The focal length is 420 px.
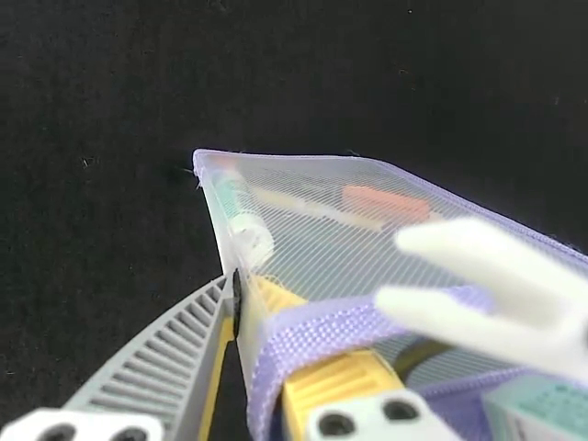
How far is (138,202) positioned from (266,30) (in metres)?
0.133

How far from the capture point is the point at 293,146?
26.9 cm

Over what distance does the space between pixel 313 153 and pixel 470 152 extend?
0.111m

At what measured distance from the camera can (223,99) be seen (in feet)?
0.853

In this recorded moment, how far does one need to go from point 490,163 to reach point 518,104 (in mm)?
46

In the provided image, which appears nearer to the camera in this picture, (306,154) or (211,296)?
(211,296)

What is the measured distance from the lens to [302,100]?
0.268 m

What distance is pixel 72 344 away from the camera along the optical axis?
25.4 centimetres

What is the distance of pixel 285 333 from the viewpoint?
90 mm

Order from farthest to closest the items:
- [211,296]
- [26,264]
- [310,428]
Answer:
[26,264]
[211,296]
[310,428]

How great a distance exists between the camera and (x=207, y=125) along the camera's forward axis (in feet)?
0.851

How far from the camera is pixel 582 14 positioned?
29.6cm

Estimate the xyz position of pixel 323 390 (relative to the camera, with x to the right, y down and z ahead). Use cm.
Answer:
(0.8, 3.4, 8.1)

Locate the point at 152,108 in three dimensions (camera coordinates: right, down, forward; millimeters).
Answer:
(-80, -64, 254)

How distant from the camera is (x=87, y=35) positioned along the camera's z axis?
0.806 ft

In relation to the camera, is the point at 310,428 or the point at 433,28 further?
the point at 433,28

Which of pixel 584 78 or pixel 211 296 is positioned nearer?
pixel 211 296

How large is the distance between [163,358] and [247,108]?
198 millimetres

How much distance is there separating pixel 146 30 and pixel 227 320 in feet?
0.674

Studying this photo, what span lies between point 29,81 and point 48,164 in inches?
1.92

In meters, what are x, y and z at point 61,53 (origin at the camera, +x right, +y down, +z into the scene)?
(-0.130, -0.094, 0.244)

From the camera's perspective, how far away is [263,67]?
263 mm

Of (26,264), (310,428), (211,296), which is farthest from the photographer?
(26,264)
